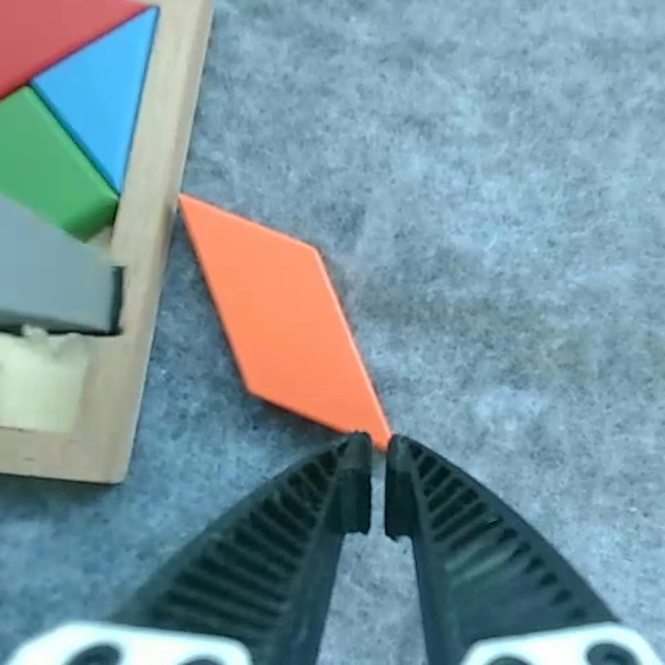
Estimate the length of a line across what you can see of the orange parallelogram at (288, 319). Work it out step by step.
Actual size ≈ 2.5 cm
Edges: (229, 343), (339, 299)
Size in pixels = √((339 - 229)² + (343 - 299)²) = 118 px
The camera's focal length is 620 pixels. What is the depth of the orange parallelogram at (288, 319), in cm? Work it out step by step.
Distance from the camera = focal length · actual size / size in pixels = 620 · 2.5 / 118 = 13.1 cm
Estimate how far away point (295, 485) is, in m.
0.108
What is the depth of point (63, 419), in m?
0.135
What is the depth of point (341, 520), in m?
0.111
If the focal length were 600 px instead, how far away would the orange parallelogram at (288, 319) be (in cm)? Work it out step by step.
Distance from the camera = focal length · actual size / size in pixels = 600 · 2.5 / 118 = 12.7 cm
